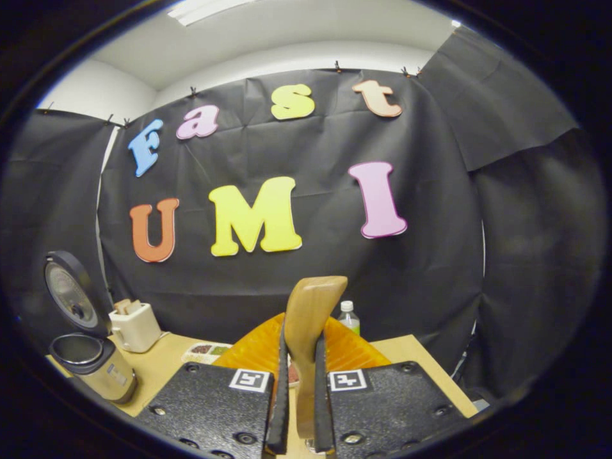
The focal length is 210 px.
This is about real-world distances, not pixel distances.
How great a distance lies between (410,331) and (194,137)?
1306mm

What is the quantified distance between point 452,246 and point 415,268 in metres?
0.183

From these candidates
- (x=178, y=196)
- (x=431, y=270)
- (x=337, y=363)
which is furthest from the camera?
(x=178, y=196)

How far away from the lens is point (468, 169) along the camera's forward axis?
23.95 inches

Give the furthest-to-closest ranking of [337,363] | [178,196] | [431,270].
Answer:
[178,196]
[431,270]
[337,363]

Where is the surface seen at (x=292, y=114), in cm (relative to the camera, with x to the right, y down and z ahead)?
(-5.0, -53.5, 71.9)

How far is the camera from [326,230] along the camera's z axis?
0.678m

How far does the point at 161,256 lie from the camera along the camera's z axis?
691 millimetres

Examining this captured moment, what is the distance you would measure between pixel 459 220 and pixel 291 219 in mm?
644

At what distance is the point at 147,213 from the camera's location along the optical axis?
70.9 cm

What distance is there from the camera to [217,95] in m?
0.739

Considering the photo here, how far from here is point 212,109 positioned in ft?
2.411

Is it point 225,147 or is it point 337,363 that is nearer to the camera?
point 337,363

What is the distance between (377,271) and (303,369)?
61.9 cm

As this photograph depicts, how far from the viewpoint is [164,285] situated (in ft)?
2.211

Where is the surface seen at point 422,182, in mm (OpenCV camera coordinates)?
(436, -203, 660)

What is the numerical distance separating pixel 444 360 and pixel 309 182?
109.8cm

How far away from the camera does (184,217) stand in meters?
0.714

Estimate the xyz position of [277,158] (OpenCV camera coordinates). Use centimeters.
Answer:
(-10.5, -30.3, 72.1)

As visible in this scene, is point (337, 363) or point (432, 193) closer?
point (337, 363)

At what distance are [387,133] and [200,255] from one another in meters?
0.899

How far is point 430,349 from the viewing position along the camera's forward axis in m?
0.626

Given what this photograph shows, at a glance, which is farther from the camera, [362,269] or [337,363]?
[362,269]
